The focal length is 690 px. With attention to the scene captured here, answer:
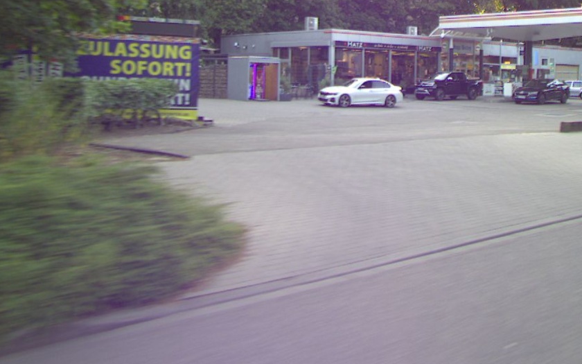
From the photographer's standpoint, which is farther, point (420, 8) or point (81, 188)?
point (420, 8)

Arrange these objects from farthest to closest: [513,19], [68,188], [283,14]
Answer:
1. [283,14]
2. [513,19]
3. [68,188]

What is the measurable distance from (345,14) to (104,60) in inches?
1940

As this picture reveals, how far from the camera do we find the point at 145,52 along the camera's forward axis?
874 inches

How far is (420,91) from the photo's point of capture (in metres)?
43.4

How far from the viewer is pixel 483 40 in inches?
1963

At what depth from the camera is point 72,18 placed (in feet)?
56.4

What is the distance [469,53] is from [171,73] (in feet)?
131

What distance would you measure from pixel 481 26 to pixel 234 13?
20432 mm

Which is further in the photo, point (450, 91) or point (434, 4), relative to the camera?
point (434, 4)

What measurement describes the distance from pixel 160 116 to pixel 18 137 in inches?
447

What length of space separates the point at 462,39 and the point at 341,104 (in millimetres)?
19240

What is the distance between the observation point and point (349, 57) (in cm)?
6408

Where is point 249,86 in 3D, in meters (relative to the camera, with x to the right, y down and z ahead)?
(-2.22, -4.94, 36.83)

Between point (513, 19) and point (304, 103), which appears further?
point (513, 19)

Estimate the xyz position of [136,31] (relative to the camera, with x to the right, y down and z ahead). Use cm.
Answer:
(-496, -465, 2208)

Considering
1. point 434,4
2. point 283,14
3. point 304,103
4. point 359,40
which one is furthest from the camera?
point 434,4

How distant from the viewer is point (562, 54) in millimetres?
57697

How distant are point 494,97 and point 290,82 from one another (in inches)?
519

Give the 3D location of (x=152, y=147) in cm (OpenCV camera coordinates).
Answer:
(-253, -63, 1294)

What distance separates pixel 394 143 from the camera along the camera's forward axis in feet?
47.7

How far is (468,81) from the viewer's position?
44.1 meters

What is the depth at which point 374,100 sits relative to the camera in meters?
35.0
